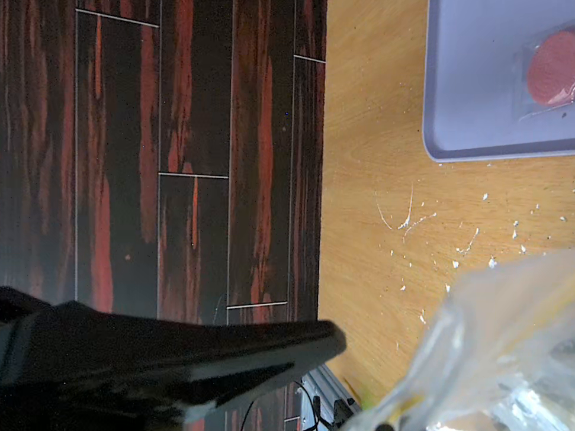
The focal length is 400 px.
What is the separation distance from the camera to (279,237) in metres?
0.828

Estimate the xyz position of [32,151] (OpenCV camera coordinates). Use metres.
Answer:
(-0.378, -0.092, 0.737)

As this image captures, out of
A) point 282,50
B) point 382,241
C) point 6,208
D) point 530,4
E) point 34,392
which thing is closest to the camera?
point 34,392

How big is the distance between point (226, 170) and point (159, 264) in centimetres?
19.6

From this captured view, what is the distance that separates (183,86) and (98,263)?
316mm

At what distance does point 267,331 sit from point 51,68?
2.408ft

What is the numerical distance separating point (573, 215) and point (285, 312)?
675 millimetres

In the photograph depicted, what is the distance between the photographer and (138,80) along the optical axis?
2.494 feet

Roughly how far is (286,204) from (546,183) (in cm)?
60.9

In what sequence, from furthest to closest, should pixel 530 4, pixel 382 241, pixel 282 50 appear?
pixel 282 50
pixel 382 241
pixel 530 4

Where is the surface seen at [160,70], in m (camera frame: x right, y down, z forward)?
(-0.206, -0.234, 0.767)

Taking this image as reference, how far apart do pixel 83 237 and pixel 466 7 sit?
67.8cm

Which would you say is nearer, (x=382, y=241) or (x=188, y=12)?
(x=382, y=241)

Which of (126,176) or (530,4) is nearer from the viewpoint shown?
(530,4)

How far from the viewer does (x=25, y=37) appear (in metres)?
0.725

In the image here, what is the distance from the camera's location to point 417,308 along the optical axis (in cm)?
41.1

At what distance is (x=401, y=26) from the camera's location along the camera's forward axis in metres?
0.453

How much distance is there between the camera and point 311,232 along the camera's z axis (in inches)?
33.13

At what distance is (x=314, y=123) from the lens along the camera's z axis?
828mm

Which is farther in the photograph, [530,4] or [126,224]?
[126,224]

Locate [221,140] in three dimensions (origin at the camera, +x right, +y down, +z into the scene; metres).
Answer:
(-0.112, -0.130, 0.795)

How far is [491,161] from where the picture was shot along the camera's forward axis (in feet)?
0.977

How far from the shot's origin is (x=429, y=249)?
0.390m
